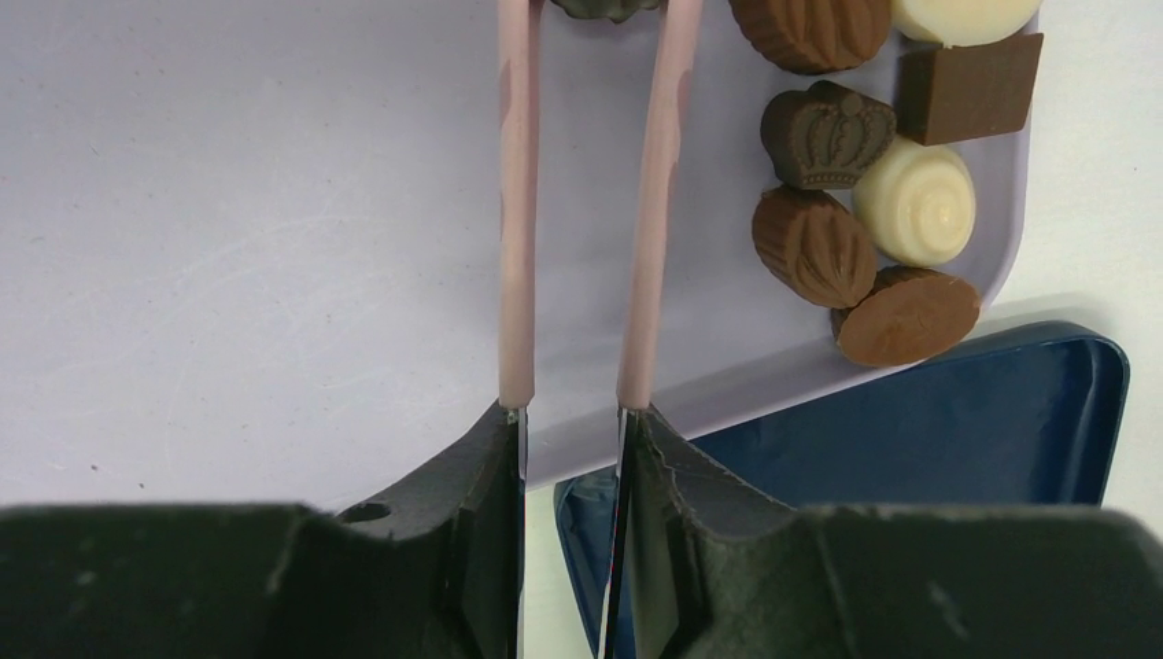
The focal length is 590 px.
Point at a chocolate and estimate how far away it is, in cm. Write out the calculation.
Pixel: (830, 126)
Opposite edges: (764, 115), (876, 159)
Span in pixels = √((876 − 764)² + (159 − 115)²) = 120 px
Physical span ≈ 2.7 cm
Distance = focal length × physical span / span in pixels = 590 × 2.7 / 120 = 13.3 cm
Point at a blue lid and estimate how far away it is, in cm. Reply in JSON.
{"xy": [982, 429], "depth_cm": 19.8}
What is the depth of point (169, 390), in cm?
15.6
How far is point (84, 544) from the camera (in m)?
0.033
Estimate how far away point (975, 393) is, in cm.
19.0
